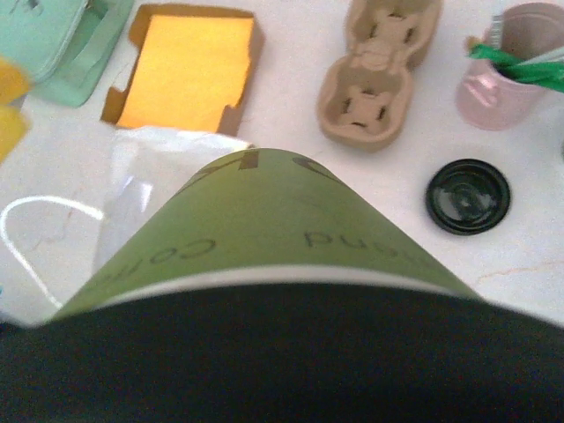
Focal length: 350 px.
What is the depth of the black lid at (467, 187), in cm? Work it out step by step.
Actual size ≈ 9.0 cm
Edges: (467, 159), (467, 234)
Apparent size = 234 - 159 = 75 px
Distance from the camera = focal length · actual size / apparent size = 350 · 9.0 / 75 = 42.0 cm
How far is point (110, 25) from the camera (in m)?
0.60
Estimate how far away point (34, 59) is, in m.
0.55
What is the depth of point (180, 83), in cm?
55.4
